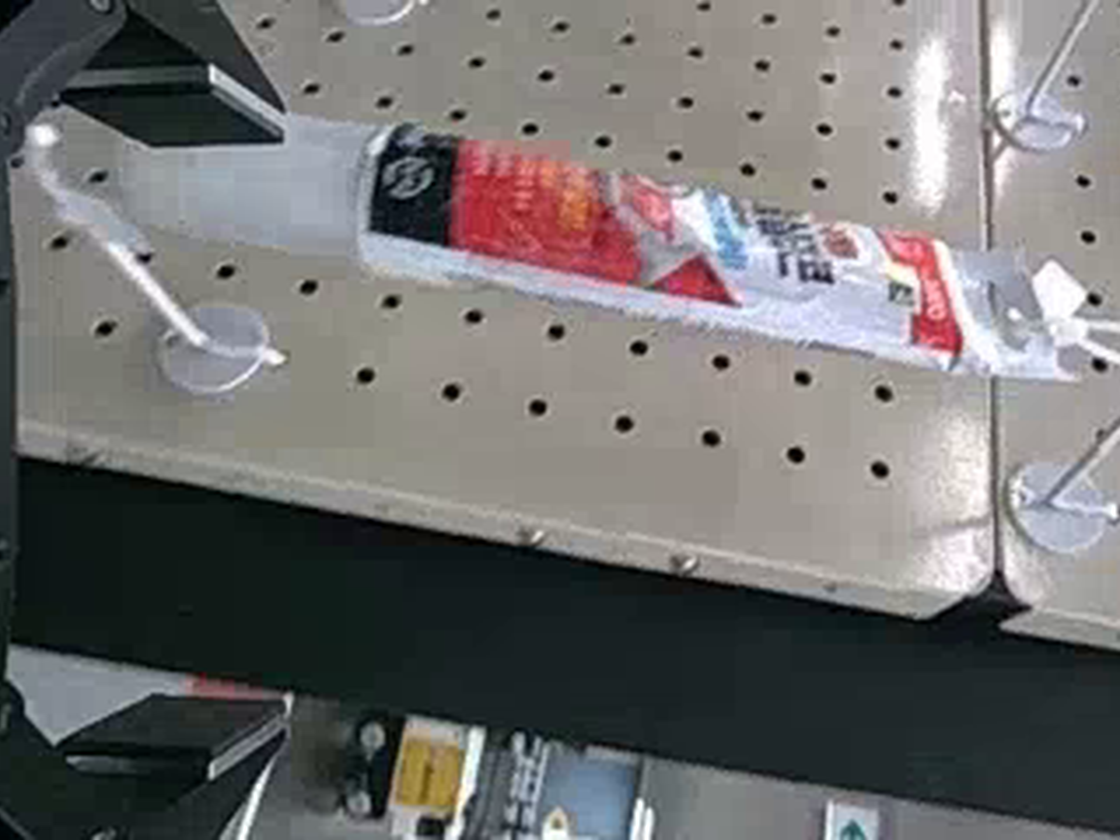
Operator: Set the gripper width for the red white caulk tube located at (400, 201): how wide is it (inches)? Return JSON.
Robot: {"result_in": 1.2}
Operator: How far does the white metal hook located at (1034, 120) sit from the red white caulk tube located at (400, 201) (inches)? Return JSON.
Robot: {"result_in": 11.1}
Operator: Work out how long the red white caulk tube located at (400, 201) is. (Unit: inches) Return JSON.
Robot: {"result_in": 8.5}
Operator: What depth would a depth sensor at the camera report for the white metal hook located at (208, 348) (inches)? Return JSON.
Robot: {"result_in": 9.5}
